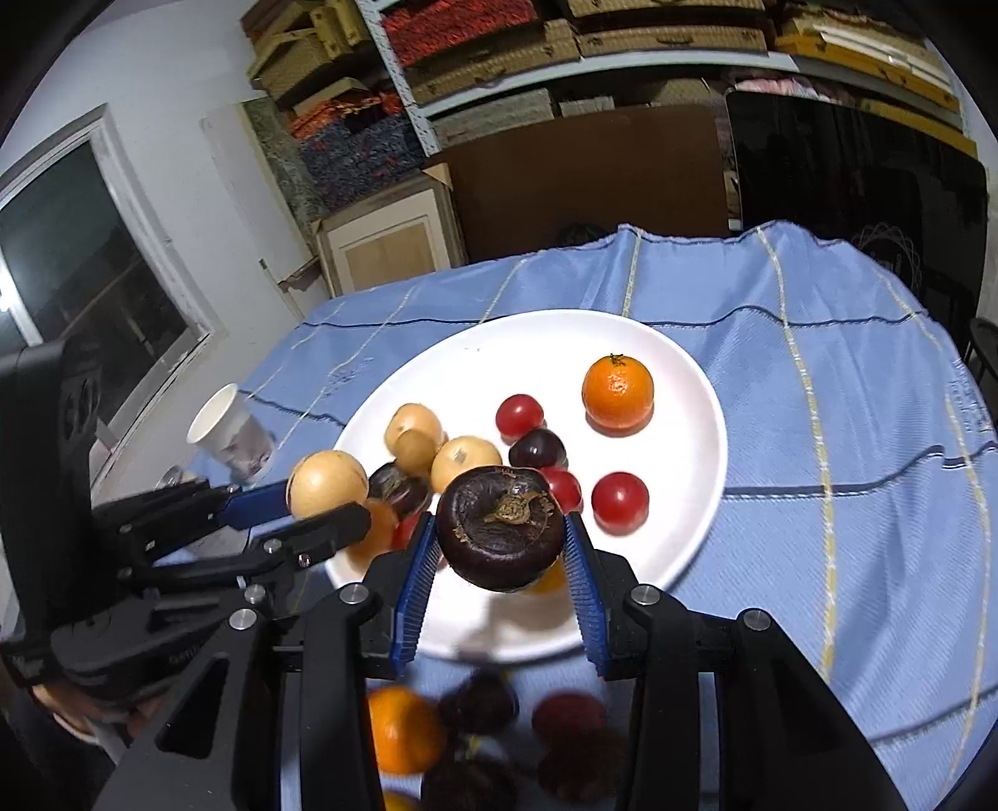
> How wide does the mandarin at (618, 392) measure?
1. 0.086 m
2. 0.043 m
2
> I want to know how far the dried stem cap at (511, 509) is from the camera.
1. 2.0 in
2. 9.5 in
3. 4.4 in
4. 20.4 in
3
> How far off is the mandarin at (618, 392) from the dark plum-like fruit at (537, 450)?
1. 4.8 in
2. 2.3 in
2
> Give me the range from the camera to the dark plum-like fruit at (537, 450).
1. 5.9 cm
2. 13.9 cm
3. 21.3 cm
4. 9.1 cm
3
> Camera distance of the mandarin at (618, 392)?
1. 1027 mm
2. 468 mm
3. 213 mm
3
